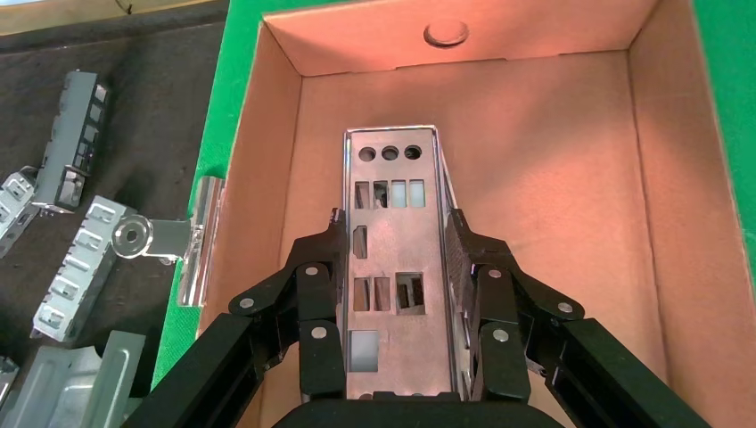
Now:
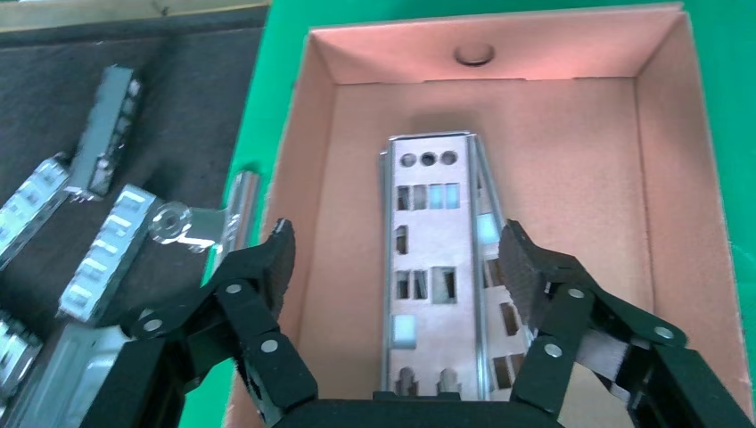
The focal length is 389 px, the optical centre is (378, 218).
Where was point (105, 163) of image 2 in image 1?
[74, 174]
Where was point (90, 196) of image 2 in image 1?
[60, 209]
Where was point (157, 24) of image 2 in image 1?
[122, 24]
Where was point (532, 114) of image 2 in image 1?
[515, 97]
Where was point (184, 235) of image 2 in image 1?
[147, 249]
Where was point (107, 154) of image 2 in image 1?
[75, 164]
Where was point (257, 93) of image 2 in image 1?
[219, 91]
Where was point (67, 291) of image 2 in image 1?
[40, 310]
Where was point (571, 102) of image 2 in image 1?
[557, 82]
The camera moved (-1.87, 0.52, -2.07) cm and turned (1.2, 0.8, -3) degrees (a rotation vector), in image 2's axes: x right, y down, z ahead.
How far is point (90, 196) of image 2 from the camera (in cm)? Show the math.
Same point in image 1: (60, 209)
Lens distortion: small
With the camera's turn undone = (60, 209) rotated by (-1.2, -0.8, 3) degrees = (52, 200)
Parallax in x = 52 - 90 = -38 px
Pixels from centre = 52 - 378 = -326 px
Depth = (focal length * move right - pixels from centre * move ahead) / parallax = (389 * (-1.87) - (-326) * (-2.07)) / (-38) = (-727.43 - 674.82) / (-38) = -1402.25 / (-38) = 36.9 cm
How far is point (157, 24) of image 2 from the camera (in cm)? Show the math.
Same point in image 1: (122, 24)
Lens distortion: small
With the camera's turn undone = (122, 24) rotated by (-1.2, -0.8, 3) degrees = (127, 19)
Parallax in x = 127 - 157 = -30 px
Pixels from centre = 127 - 378 = -251 px
Depth = (focal length * move right - pixels from centre * move ahead) / parallax = (389 * (-1.87) - (-251) * (-2.07)) / (-30) = (-727.43 - 519.57) / (-30) = -1247 / (-30) = 41.6 cm
